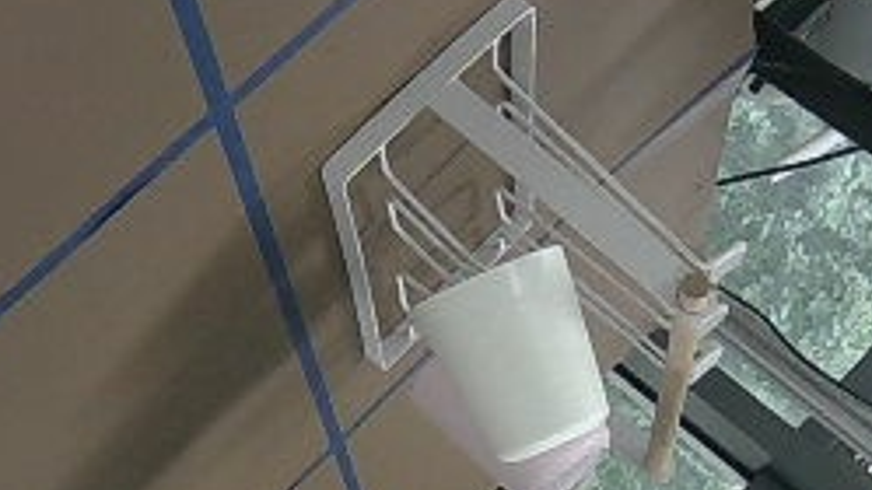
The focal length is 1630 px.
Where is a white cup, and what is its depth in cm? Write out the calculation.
Pixel: (506, 327)
Edge pixels: (483, 275), (557, 445)
Apparent size = sqrt((557 - 483)**2 + (445 - 275)**2) = 185 px
Actual size ~ 8.3 cm
Distance = focal length * actual size / apparent size = 1630 * 8.3 / 185 = 73.1 cm
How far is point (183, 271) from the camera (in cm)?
70.3
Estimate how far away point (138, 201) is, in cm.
63.7
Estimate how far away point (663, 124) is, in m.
1.098
